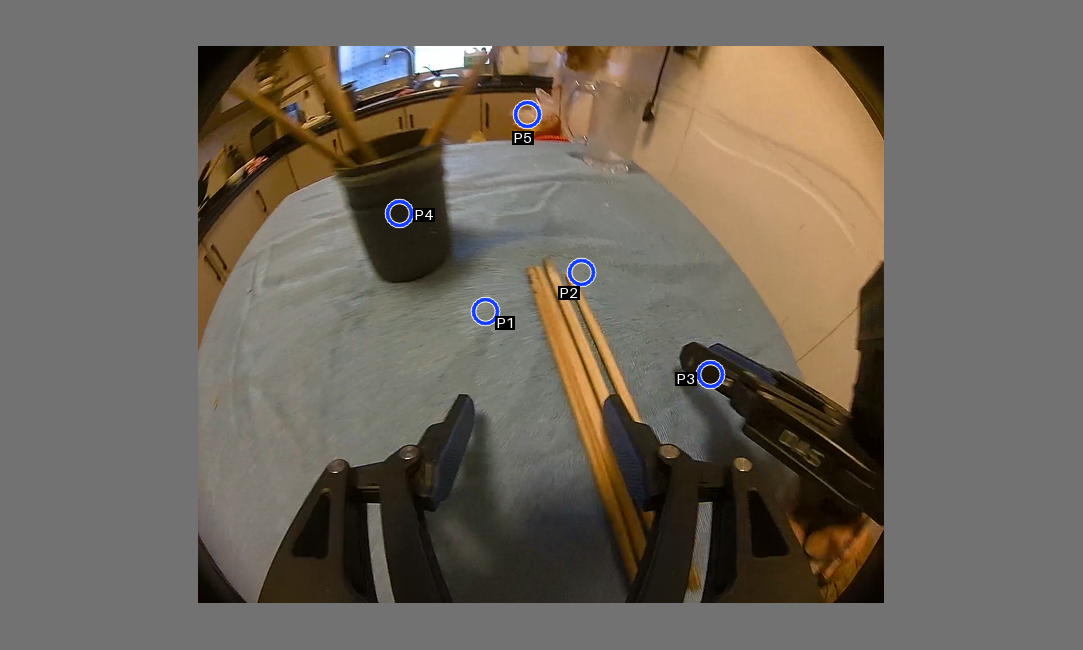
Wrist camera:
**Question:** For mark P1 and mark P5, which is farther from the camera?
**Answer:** mark P5

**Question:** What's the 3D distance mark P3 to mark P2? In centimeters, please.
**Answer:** 12.5

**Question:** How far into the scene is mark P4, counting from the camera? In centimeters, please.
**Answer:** 13.8

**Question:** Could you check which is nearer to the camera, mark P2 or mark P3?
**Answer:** mark P3

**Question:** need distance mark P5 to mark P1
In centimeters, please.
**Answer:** 113.1

